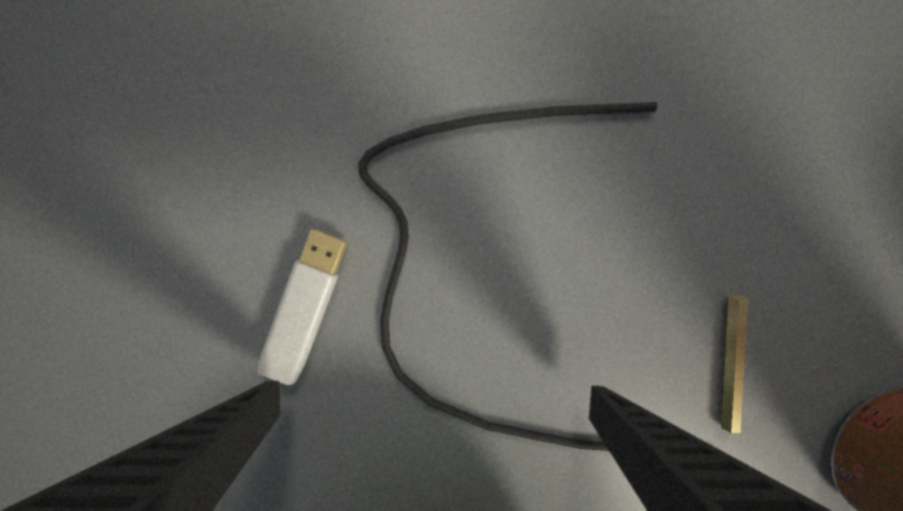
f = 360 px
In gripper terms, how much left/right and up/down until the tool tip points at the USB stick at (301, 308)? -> Left by 0.05 metres and up by 0.03 metres
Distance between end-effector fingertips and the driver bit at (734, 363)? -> 0.11 metres
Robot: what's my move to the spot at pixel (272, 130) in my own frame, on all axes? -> Left by 0.06 metres, up by 0.09 metres and forward by 0.02 metres
